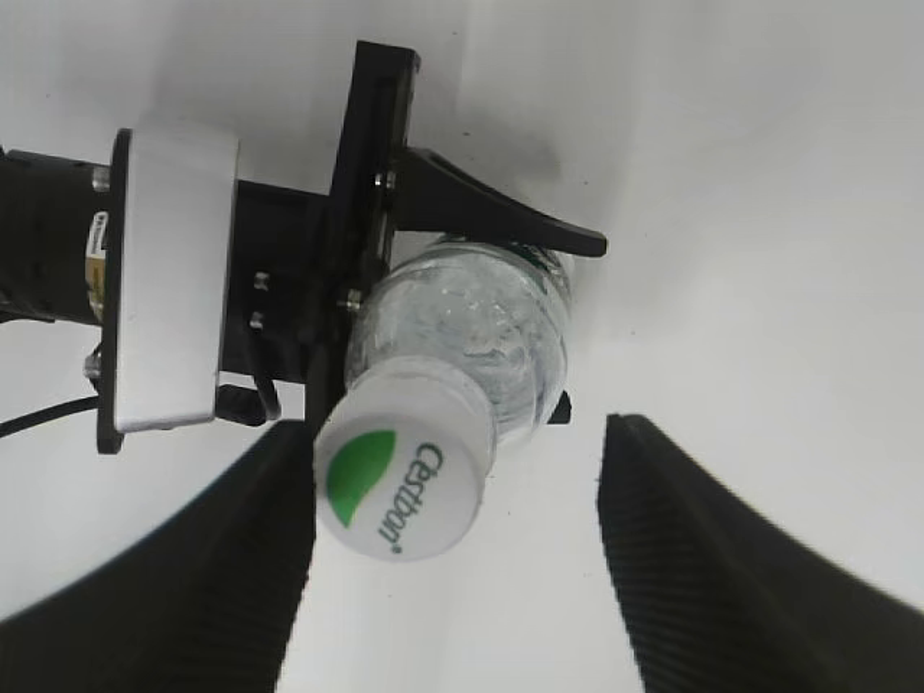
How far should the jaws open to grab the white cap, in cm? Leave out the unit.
2.8
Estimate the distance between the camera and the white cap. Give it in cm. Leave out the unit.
11.2
